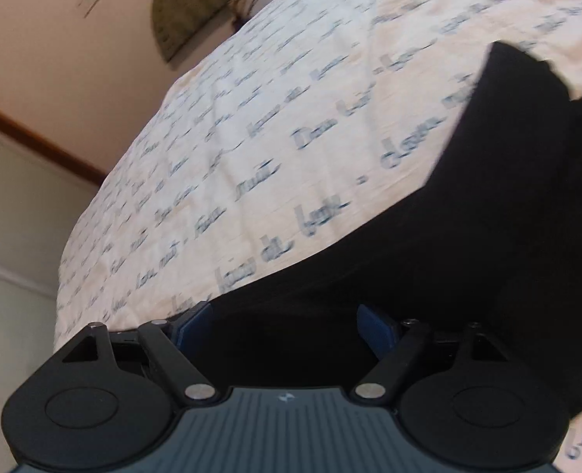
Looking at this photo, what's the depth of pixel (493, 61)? 12.7 centimetres
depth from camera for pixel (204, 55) 112.9 centimetres
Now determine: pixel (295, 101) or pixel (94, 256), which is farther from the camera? pixel (94, 256)
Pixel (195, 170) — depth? 30.9 centimetres
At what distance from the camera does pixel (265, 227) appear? 20.9 centimetres
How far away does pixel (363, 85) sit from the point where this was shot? 19.9 centimetres
